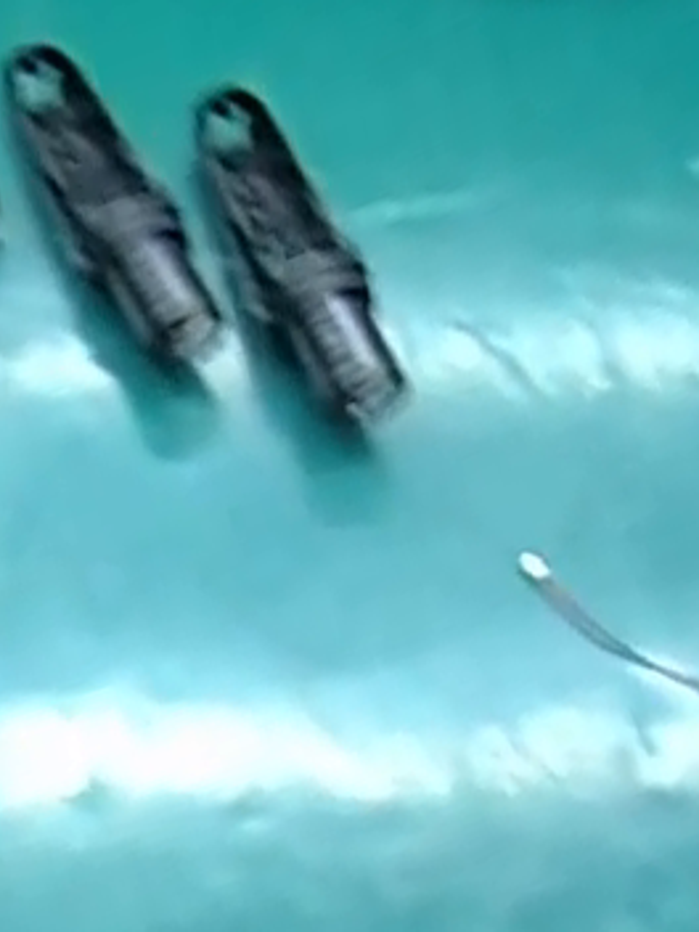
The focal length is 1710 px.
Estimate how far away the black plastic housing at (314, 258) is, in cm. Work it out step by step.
Opposite edges: (196, 109), (386, 414)
Actual size ≈ 10.2 cm
Size in pixels = √((386 − 196)² + (414 − 109)²) = 359 px
Distance = focal length × actual size / size in pixels = 1710 × 10.2 / 359 = 48.6 cm
